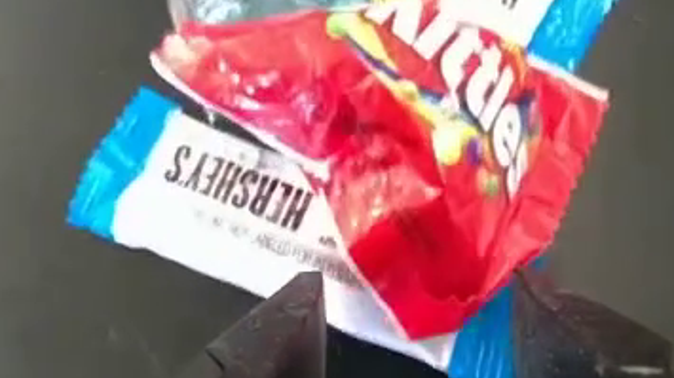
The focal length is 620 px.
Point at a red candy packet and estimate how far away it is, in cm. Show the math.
Location: (439, 130)
Edges: (312, 9), (539, 249)
Size in the image = √((539 - 312)² + (249 - 9)²) = 330 px
Actual size ≈ 5.7 cm
Depth = focal length · actual size / size in the image = 620 · 5.7 / 330 = 10.7 cm
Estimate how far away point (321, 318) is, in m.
0.094
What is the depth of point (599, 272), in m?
0.124
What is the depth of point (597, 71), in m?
0.134
